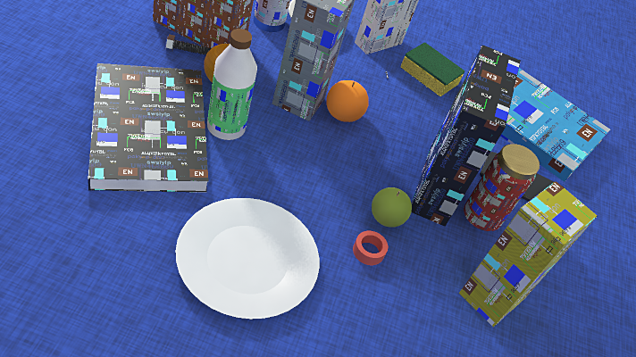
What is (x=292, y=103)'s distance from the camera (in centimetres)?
110.3

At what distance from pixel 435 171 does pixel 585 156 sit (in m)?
0.366

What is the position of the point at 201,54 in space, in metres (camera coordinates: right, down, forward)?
(-0.203, -0.216, 1.165)

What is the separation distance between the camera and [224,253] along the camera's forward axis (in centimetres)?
90.5

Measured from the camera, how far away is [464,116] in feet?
2.880

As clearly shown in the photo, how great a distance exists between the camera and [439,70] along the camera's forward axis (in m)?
1.232

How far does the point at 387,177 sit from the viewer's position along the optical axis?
3.518 feet

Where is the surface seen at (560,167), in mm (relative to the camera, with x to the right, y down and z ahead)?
(418, -19, 1149)

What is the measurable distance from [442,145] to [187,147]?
37.1 cm

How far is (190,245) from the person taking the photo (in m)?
0.892

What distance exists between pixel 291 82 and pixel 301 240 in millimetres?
279

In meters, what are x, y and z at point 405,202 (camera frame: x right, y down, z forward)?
(0.127, 0.035, 0.974)

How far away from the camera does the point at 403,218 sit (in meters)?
0.974

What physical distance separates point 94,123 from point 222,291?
1.066ft

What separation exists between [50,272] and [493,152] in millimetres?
733

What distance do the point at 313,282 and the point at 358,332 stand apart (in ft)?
0.291

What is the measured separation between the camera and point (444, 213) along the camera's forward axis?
1011 millimetres

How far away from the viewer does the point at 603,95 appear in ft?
4.452
